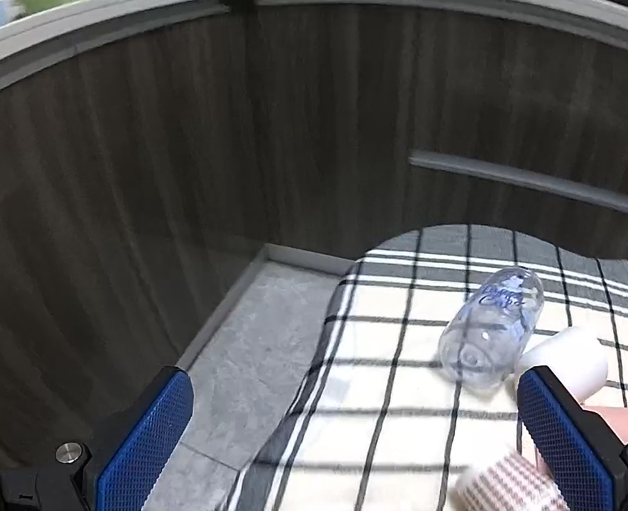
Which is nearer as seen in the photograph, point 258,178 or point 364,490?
point 364,490

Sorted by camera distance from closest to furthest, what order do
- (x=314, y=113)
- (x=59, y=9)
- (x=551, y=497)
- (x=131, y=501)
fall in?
(x=131, y=501), (x=551, y=497), (x=59, y=9), (x=314, y=113)

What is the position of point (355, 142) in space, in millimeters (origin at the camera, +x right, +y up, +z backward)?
(89, 249, -838)

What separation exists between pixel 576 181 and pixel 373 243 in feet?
1.695

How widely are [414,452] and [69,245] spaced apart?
1.712 feet

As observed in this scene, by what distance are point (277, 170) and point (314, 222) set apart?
0.165m

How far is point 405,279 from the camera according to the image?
428 millimetres

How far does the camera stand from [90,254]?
21.52 inches

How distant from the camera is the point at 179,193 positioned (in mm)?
729

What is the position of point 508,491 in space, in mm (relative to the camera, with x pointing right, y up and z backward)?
(116, -147, -190)

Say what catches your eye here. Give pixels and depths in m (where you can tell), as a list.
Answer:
- clear glass (491, 329)
- grey handle (533, 185): 0.720 m

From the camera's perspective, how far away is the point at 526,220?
30.59 inches

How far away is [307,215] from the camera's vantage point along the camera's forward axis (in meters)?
1.021

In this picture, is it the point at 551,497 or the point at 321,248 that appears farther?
the point at 321,248

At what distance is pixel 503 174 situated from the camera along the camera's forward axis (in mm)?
736

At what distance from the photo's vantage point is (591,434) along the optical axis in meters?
0.065

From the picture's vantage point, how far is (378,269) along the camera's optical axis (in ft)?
1.451

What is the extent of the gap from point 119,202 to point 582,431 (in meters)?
0.655
